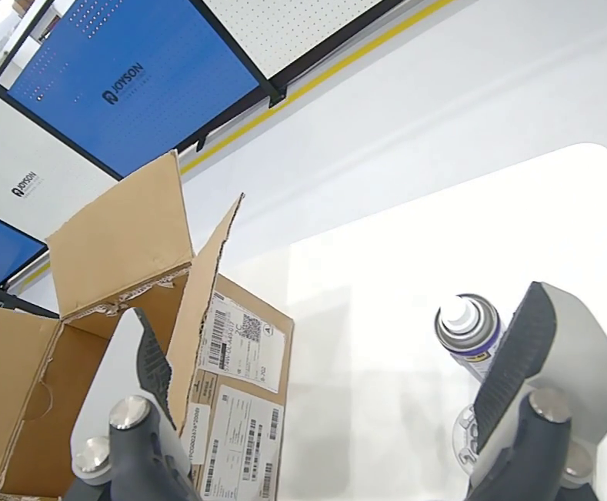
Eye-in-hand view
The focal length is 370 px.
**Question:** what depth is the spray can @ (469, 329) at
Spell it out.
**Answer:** Twenty-three centimetres.

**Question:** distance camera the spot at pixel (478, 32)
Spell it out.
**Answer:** One hundred fifty-three centimetres.

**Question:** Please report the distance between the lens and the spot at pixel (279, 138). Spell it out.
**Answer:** Two hundred thirteen centimetres.

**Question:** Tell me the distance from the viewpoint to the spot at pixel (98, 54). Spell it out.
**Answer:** Two hundred thirty-three centimetres.

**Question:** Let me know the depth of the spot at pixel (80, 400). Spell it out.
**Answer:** Fifty-three centimetres.

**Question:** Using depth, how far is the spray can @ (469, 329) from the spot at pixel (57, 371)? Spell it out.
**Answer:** Fifty-four centimetres.

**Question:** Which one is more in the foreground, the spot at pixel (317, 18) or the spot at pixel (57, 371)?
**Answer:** The spot at pixel (57, 371).

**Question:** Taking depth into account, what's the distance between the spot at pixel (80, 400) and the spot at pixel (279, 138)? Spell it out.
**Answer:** One hundred seventy-nine centimetres.

